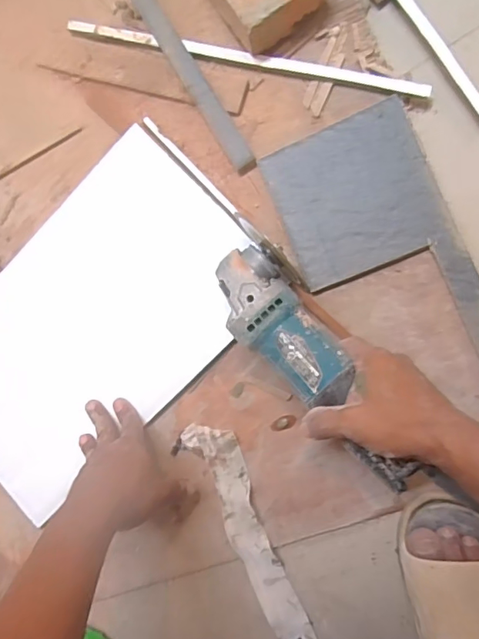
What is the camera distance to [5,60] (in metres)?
0.58

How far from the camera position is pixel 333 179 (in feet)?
1.66

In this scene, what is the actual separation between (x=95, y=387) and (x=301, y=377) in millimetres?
278

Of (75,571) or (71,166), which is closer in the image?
(75,571)

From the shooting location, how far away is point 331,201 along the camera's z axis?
0.51 m

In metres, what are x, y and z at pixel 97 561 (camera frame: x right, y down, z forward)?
(-0.099, 0.168, 0.353)

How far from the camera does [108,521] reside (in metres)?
0.37

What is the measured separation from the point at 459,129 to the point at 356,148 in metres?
0.10

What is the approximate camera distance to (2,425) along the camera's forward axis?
0.58 meters

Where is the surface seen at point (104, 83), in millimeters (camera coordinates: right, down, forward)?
(-147, -257, 555)

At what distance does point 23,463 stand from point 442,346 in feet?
1.55

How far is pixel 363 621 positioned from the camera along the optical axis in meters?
0.51

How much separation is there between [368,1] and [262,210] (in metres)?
0.23

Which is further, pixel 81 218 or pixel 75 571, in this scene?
pixel 81 218

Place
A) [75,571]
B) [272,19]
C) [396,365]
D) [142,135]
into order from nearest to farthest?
[75,571]
[396,365]
[272,19]
[142,135]

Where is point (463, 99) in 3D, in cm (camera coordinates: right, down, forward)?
(21.4, -21.0, 48.6)

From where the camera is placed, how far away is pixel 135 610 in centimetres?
55.6

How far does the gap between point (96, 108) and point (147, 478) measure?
398 millimetres

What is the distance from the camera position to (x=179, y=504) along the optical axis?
0.54 m

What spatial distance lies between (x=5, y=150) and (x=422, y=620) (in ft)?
2.10

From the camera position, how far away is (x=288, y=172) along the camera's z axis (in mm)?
514

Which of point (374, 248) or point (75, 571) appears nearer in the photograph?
point (75, 571)

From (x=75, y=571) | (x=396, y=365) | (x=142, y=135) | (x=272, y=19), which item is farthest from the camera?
(x=142, y=135)
